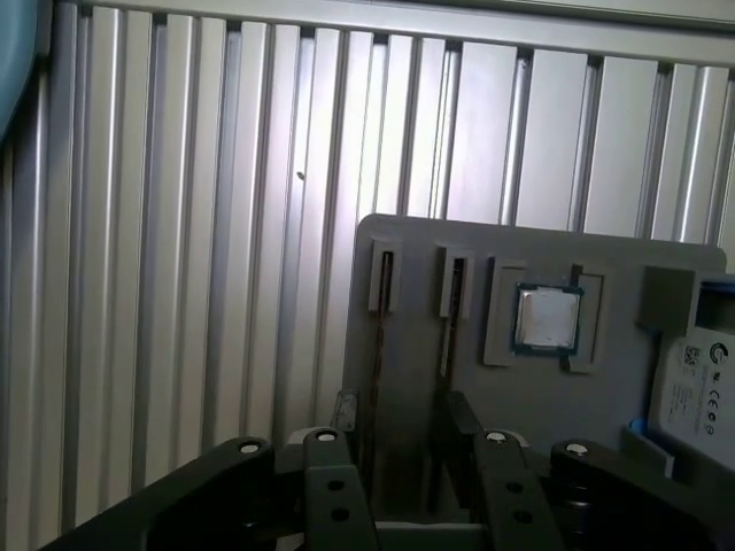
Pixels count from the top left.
> Depth estimate for pixel <628, 125>, please. Tell me briefly.
Along the camera's viewing axis, pixel <628, 125> is 24.9 cm out.
> Could you work out the distance between pixel <354, 498> and pixel <262, 454>? Tell me briefly.
The distance of pixel <354, 498> from pixel <262, 454> is about 2.8 cm.
> How far does the hard drive lie from the point of view of this shot? Answer in a sentence.
The camera's distance to the hard drive comes out to 21.9 cm.
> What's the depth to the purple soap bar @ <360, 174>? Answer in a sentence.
I don't see the purple soap bar anywhere in the frame.
